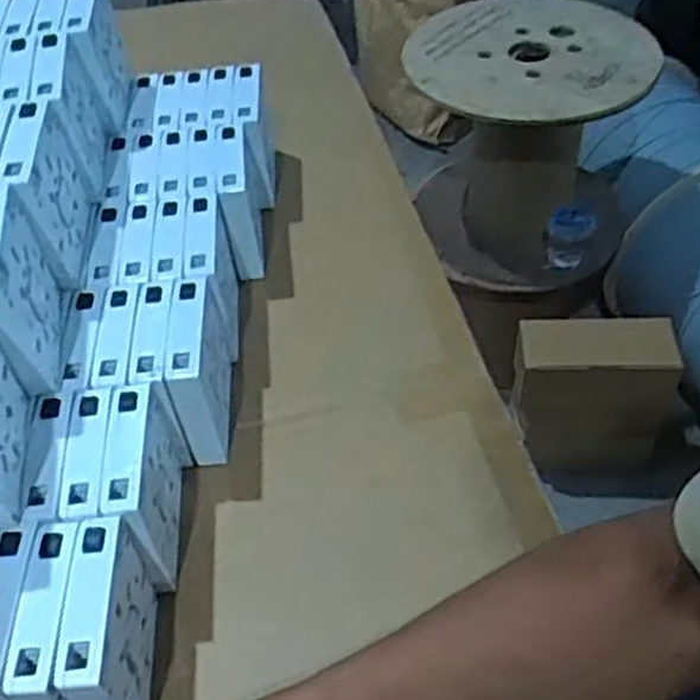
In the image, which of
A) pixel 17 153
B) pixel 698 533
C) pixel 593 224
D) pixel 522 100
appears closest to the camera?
pixel 698 533

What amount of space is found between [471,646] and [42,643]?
19.0cm

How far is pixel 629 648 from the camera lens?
383mm

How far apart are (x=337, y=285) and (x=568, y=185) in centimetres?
75.5

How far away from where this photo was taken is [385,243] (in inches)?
26.27

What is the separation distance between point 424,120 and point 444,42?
0.812 m

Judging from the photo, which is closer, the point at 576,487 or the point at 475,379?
the point at 475,379

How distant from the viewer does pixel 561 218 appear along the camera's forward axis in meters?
1.261

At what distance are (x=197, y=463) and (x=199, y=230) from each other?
0.507 ft

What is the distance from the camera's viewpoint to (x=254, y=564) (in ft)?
1.628

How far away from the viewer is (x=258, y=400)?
57.4 centimetres

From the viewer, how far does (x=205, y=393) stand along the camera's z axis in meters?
0.507

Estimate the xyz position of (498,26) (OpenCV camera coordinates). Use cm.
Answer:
(21.7, -47.2, 125.3)

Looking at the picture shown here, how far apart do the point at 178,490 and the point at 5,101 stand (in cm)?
26.7

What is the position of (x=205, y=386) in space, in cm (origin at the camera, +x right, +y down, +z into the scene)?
(-8.7, 2.2, 50.9)

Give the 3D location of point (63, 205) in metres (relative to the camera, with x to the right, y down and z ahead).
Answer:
(-0.182, -0.091, 0.535)

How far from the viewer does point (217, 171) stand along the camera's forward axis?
61.2 cm

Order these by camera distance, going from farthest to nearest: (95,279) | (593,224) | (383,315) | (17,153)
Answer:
(593,224) → (383,315) → (95,279) → (17,153)

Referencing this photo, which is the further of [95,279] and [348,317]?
[348,317]

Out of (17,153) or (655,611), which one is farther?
(17,153)

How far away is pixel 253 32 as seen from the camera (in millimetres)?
1041

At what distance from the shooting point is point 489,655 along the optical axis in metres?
0.371

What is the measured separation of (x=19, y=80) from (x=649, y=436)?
104.9 centimetres
